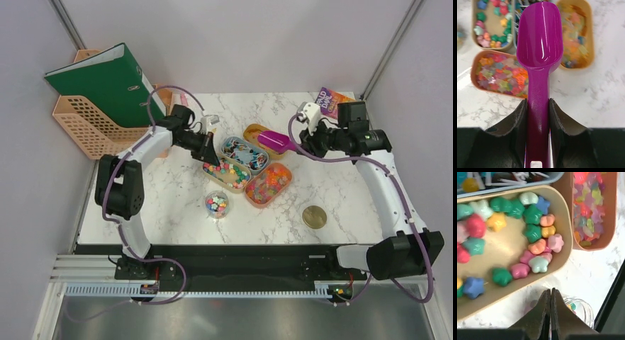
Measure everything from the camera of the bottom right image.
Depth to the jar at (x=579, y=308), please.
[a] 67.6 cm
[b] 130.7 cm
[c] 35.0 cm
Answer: [c]
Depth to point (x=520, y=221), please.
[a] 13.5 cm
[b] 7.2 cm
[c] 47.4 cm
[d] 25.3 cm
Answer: [d]
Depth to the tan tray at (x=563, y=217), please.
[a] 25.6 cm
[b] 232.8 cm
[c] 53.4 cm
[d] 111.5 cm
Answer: [a]
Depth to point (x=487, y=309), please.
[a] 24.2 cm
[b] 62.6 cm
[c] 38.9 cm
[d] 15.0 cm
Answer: [a]
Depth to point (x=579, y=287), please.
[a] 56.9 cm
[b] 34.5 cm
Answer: [b]
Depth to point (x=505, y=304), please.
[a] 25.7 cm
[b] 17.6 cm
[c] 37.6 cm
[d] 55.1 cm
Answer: [a]
